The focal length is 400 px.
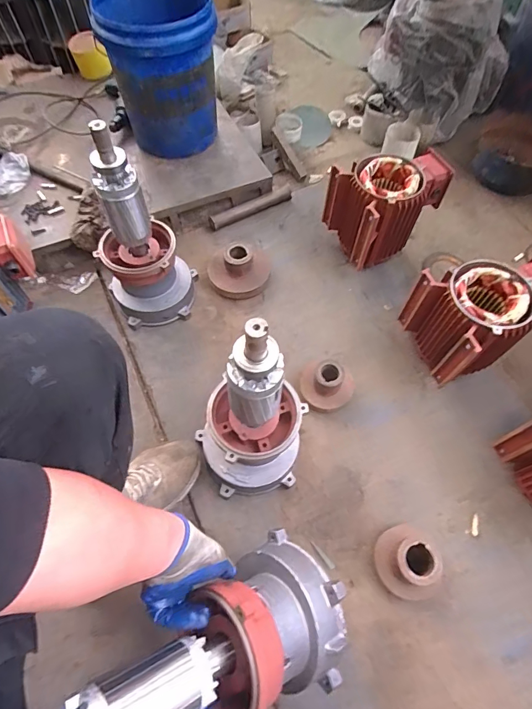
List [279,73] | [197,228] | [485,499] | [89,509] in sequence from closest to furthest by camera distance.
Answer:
[89,509], [485,499], [197,228], [279,73]

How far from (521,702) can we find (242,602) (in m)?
0.514

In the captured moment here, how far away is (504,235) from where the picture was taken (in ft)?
3.824

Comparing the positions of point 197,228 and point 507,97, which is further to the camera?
point 507,97

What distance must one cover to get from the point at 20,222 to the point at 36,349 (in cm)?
89.5

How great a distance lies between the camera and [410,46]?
1.259m

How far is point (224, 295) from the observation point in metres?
1.012

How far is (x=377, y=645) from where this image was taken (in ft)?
2.179

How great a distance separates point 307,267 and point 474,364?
1.559 ft

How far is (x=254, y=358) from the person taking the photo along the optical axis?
0.501 metres

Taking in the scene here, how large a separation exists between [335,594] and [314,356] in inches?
19.43

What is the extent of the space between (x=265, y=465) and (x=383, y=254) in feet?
2.022

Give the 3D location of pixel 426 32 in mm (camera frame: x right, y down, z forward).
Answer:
(480, -961, 1192)

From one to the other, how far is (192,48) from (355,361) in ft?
2.779

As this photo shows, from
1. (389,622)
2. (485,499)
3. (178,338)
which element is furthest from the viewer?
(178,338)

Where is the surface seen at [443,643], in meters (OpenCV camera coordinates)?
(0.299, 0.486, 0.671)

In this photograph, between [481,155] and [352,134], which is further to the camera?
[352,134]

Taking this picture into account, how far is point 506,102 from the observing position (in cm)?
139.6

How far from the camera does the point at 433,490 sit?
79.2 centimetres

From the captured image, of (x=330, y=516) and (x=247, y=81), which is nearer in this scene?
(x=330, y=516)

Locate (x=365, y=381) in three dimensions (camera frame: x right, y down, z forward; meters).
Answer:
(0.225, 0.061, 0.905)

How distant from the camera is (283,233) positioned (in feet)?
3.716

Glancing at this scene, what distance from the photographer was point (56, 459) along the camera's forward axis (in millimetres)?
333
